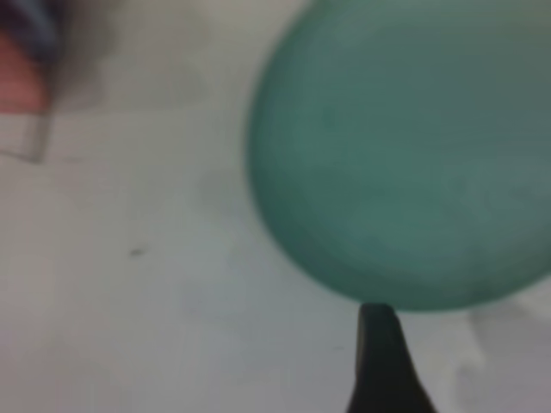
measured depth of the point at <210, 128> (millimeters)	352
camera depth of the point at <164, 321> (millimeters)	339
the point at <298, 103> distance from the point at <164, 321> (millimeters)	163
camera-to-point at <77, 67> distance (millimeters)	412
